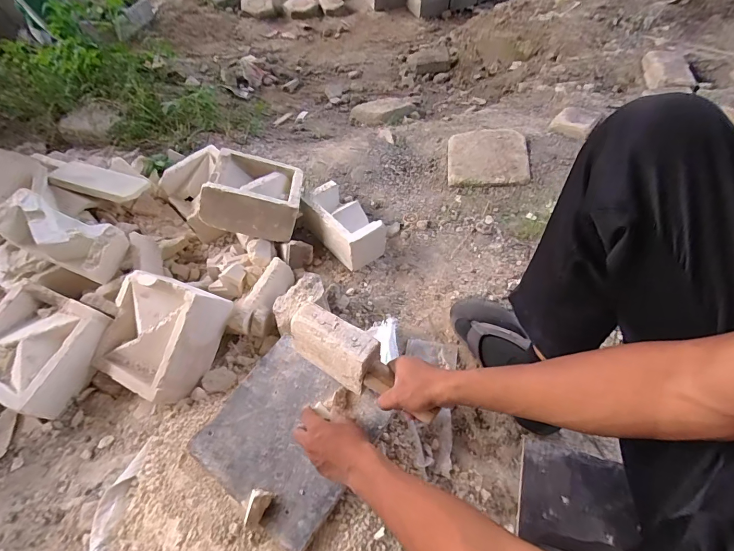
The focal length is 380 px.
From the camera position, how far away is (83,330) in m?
0.71

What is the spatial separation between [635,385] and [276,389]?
0.51 m

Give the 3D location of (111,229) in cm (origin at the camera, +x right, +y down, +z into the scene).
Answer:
(-51.1, -9.2, 76.6)

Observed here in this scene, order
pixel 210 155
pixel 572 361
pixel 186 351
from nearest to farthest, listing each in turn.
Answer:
pixel 572 361 → pixel 186 351 → pixel 210 155

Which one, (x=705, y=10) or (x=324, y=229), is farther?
(x=705, y=10)

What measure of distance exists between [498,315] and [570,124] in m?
0.67

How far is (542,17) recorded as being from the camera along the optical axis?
5.118ft

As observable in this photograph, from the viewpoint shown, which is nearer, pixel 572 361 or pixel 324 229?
pixel 572 361

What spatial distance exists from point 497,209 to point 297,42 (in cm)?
182.1

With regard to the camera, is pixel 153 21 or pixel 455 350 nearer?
pixel 455 350

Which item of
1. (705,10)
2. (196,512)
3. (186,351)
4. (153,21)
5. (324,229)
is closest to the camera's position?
(196,512)

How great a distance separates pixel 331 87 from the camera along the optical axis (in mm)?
1854

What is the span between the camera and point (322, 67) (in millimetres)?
1993

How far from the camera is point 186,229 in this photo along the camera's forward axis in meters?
0.98

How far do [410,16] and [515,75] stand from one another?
1159 mm

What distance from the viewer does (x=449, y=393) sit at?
0.48 metres

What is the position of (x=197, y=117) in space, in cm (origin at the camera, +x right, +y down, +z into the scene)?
(-56.7, -52.8, 128.1)

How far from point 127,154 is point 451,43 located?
167.8 cm

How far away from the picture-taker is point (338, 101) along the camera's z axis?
1771 millimetres

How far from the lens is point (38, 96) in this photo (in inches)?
49.89

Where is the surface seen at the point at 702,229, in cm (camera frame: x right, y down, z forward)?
(30.6, -4.2, 35.0)

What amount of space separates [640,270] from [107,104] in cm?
155.2

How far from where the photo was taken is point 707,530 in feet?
0.99
